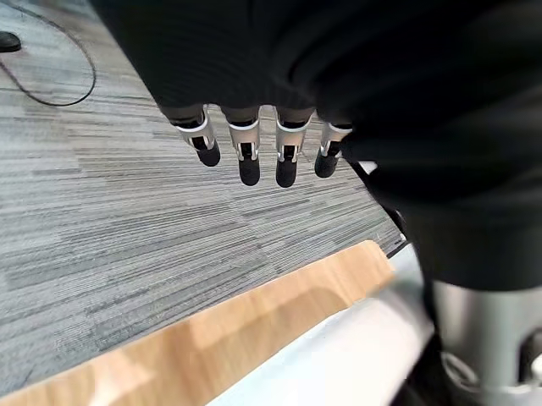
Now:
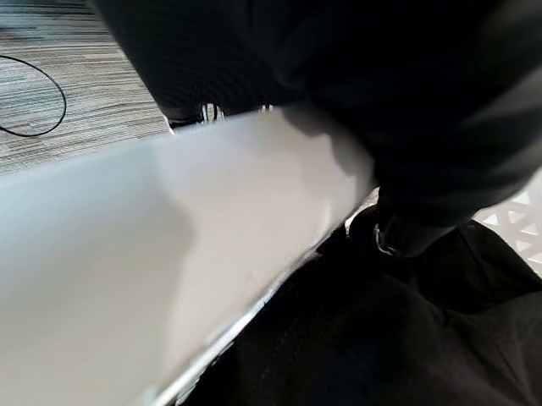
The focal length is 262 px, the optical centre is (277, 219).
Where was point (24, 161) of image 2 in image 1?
[36, 127]
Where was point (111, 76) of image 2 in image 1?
hidden
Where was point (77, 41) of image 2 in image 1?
hidden
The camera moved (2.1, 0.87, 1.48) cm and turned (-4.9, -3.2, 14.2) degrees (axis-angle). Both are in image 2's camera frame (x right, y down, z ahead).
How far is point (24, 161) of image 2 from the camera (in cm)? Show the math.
In image 1: (36, 127)
Lens distortion: small
Without the rotation = (36, 127) rotated by (4.9, 3.2, -14.2) degrees = (39, 166)
Parallax in x = 39 - 24 = 15 px
Pixels from centre = 39 - 277 = -238 px
Depth = (focal length × move right - pixels from centre × move ahead) / parallax = (262 × 2.1 - (-238) × 1.48) / 15 = (550.2 - (-352.24)) / 15 = 902.44 / 15 = 60.2 cm
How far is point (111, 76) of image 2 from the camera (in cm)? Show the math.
In image 1: hidden, so can't triangulate
Depth ≈ 83.2 cm
